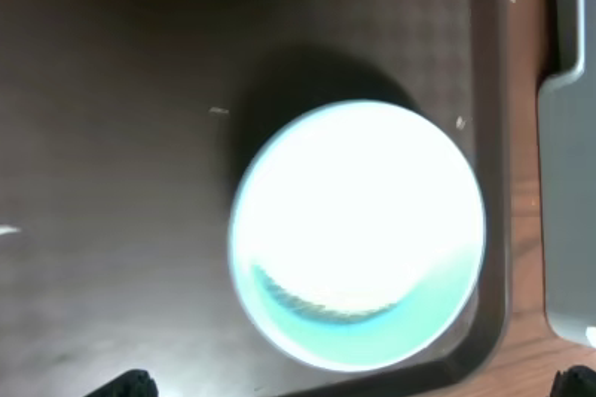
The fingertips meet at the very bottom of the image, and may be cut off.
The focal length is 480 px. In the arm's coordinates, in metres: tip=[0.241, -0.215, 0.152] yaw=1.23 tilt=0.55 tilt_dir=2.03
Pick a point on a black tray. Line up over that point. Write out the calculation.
Black tray: at (73, 67)
Going straight down, the gripper lands at: (225, 270)
Offset right in the picture ≈ -0.065 m
Offset up in the picture ≈ 0.093 m
Picture right, in the arm's axes = (cos(yaw), sin(yaw)) = (cos(1.23), sin(1.23)) = (0.334, 0.942)
Picture up, in the arm's axes = (-sin(yaw), cos(yaw)) = (-0.942, 0.334)
Move = offset right × picture right + offset up × picture up = -0.065 × (0.334, 0.942) + 0.093 × (-0.942, 0.334) = (-0.109, -0.030) m
New position = tip + move = (0.241, -0.215) + (-0.109, -0.030) = (0.132, -0.245) m
Distance to move = √((-0.109)² + (-0.030)²) = 0.113 m
Lined up before the move (within 0.02 m)? 0.113 ≥ 0.02, so no
